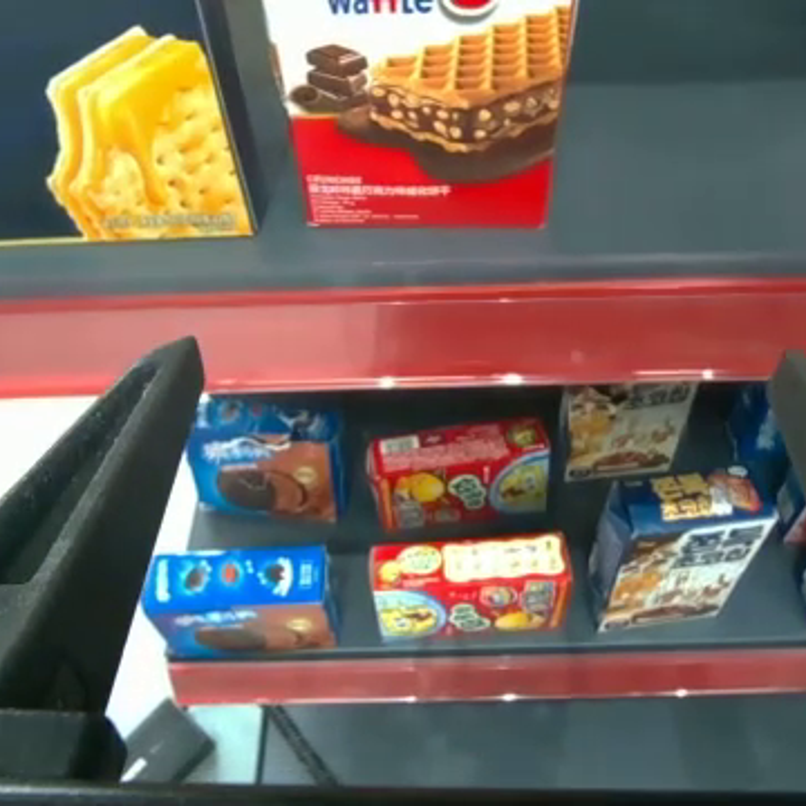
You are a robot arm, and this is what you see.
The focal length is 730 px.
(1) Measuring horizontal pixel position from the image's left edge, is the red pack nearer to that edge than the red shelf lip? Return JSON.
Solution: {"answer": "yes"}
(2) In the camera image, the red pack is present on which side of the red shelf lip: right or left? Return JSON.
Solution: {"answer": "left"}
